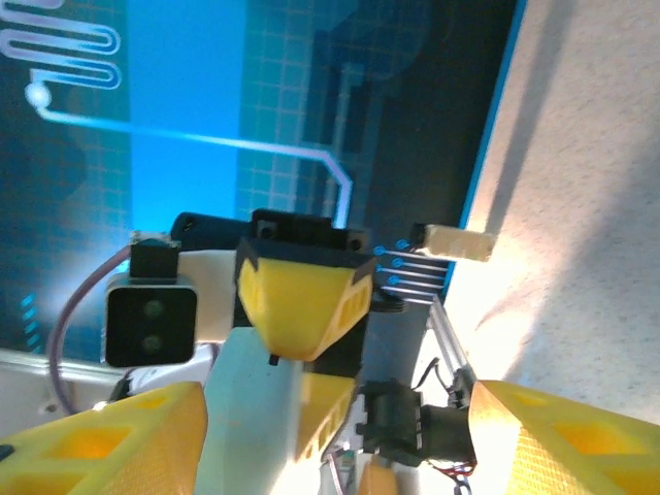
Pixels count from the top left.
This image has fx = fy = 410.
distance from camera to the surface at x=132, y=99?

Looks like 0.678 metres.

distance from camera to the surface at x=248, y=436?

Looks like 0.111 metres.

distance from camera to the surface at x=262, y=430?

Looks like 0.112 metres.

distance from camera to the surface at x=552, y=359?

Looks like 0.373 metres.

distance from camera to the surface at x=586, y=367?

Looks like 0.325 metres.

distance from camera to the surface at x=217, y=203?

Looks like 0.736 metres.

